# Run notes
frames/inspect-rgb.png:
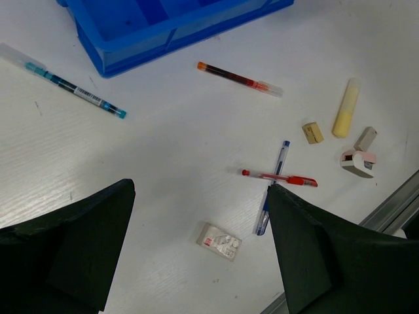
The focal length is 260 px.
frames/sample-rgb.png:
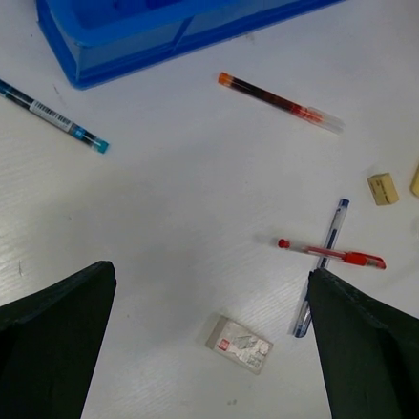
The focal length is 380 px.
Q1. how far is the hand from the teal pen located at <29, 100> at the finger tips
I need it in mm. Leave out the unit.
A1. 211

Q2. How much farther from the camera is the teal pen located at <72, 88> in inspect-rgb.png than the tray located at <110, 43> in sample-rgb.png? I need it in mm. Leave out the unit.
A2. 63

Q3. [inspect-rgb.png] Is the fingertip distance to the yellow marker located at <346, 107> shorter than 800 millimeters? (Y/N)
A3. Y

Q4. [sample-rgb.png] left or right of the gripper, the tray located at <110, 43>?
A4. left

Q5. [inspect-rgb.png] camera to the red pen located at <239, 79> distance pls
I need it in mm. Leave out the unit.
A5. 369

